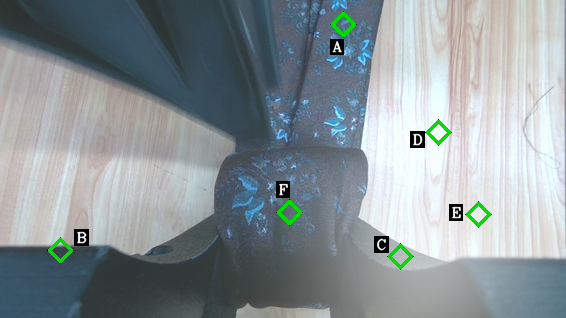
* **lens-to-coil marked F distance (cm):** 9
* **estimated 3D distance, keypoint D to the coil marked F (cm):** 12
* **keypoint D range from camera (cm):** 16
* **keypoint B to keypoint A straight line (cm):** 15
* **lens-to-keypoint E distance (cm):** 16
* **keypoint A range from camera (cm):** 15
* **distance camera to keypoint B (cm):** 3
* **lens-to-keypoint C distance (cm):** 7
